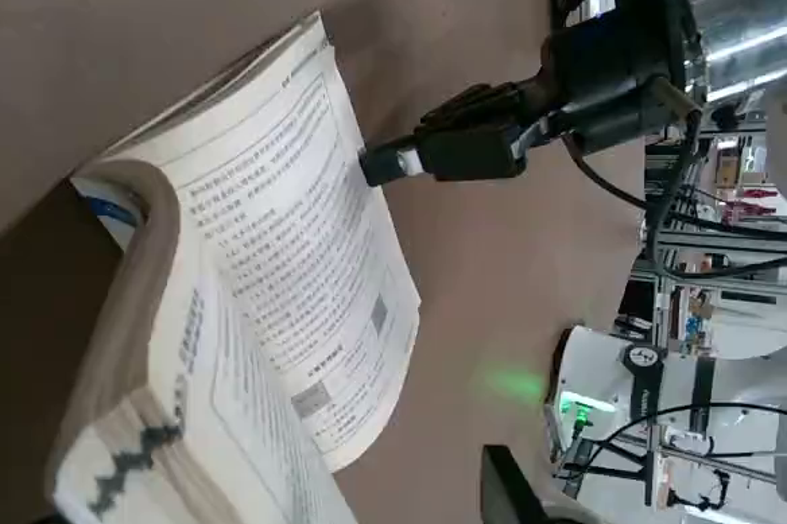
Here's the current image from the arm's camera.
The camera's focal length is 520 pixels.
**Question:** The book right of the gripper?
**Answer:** Nope

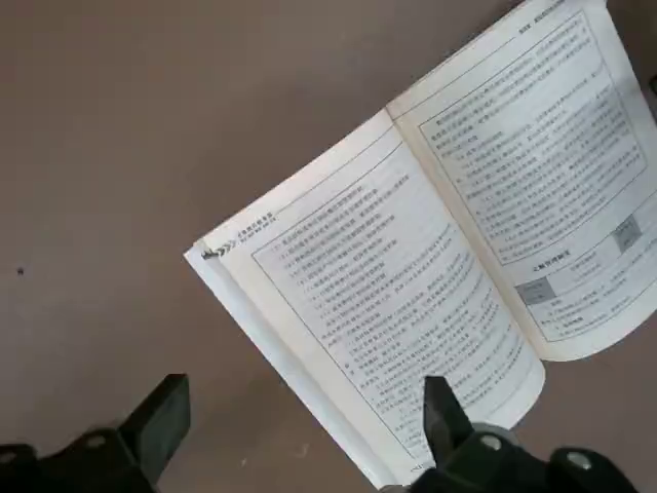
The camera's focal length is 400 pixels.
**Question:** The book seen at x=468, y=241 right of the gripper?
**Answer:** Yep

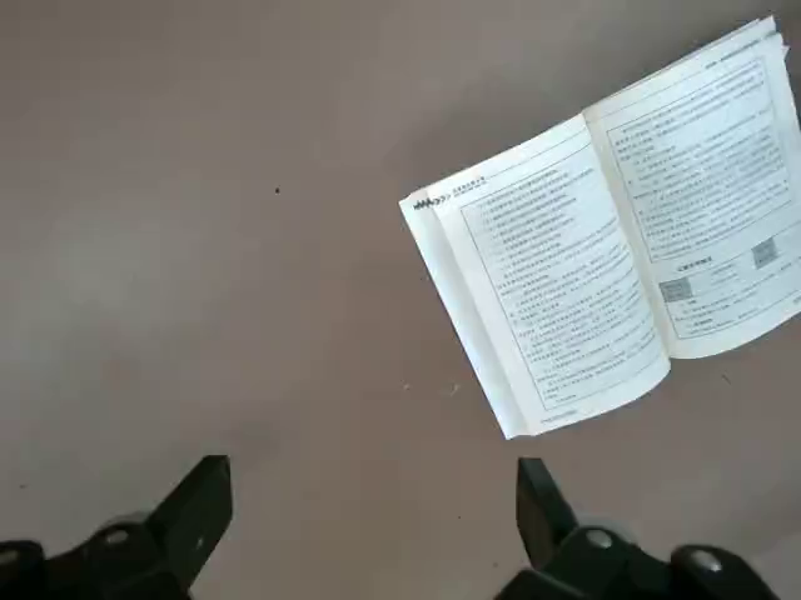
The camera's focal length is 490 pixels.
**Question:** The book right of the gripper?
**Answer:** Yep

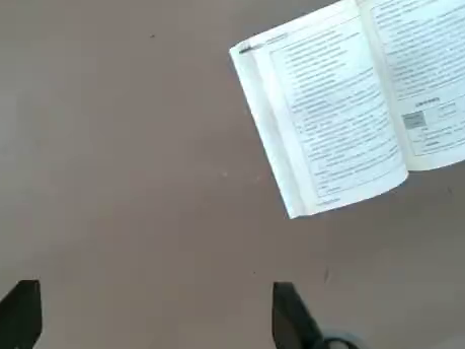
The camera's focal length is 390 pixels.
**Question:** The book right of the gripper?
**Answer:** Yep

